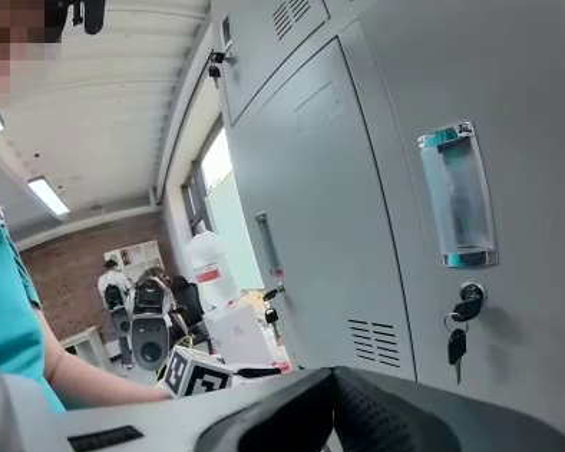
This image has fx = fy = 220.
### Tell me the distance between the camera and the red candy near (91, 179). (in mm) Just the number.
No red candy in this image

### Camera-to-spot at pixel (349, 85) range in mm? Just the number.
194

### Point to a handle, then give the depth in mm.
(458, 191), 127 mm

